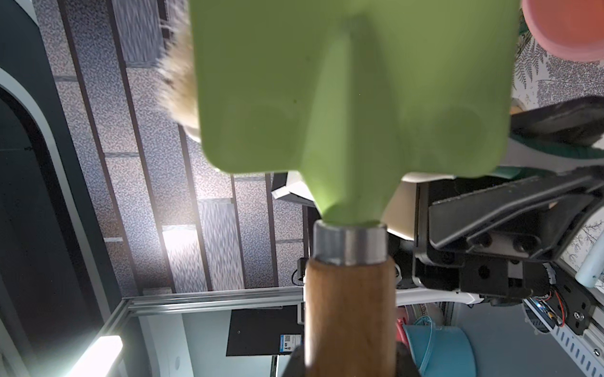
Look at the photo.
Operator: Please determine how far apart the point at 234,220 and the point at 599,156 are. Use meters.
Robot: Best guess: 0.77 meters.
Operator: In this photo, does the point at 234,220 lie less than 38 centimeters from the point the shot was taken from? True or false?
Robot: false
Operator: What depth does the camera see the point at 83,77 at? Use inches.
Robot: Roughly 28 inches from the viewpoint.
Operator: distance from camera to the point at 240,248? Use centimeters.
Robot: The depth is 86 centimeters.
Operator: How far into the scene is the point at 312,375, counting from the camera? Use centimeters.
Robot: It's about 7 centimeters away.
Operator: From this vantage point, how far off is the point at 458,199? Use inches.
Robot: The depth is 6 inches.
